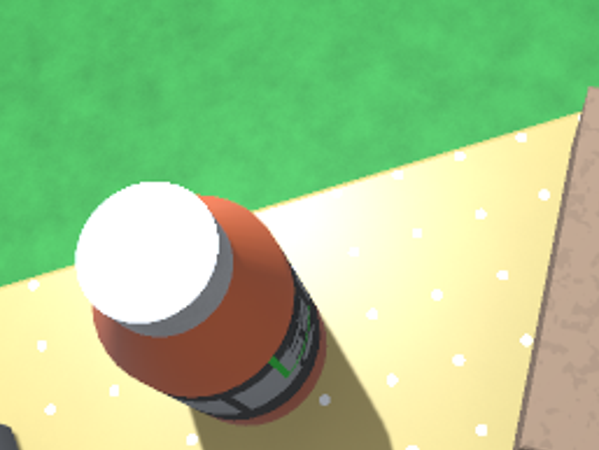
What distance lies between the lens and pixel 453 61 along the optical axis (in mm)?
1177

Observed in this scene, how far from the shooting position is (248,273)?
196 millimetres

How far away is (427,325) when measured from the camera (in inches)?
10.50

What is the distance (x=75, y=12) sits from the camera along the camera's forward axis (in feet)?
4.279

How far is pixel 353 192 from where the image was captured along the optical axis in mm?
285
